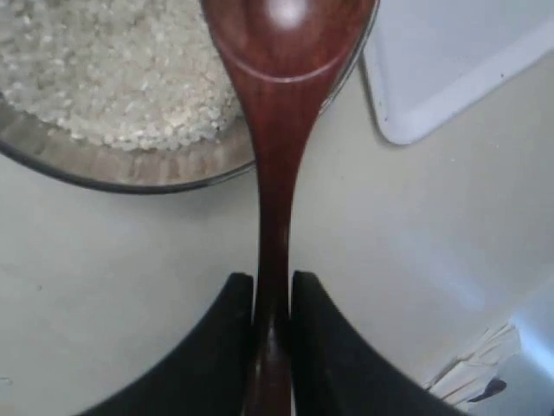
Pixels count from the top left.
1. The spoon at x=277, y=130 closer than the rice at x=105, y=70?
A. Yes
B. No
A.
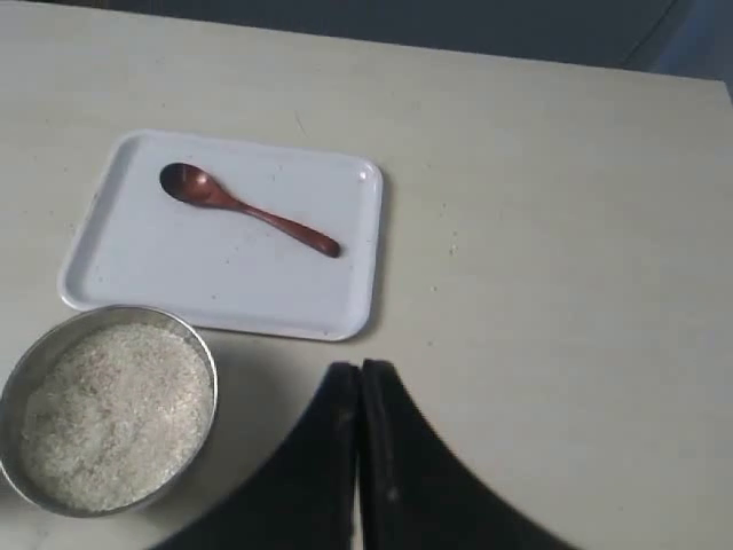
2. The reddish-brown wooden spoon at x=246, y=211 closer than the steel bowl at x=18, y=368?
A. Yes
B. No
B.
